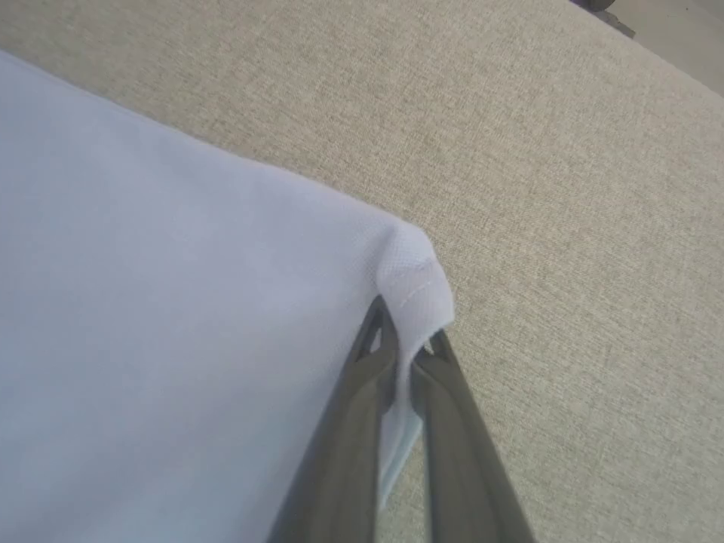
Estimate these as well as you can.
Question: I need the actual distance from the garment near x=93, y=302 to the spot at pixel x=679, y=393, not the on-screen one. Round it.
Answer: about 9 inches

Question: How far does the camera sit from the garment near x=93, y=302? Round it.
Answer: about 5 inches

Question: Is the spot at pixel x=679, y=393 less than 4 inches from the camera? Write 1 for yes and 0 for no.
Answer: 0

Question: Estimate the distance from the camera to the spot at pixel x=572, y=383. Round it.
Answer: about 5 inches

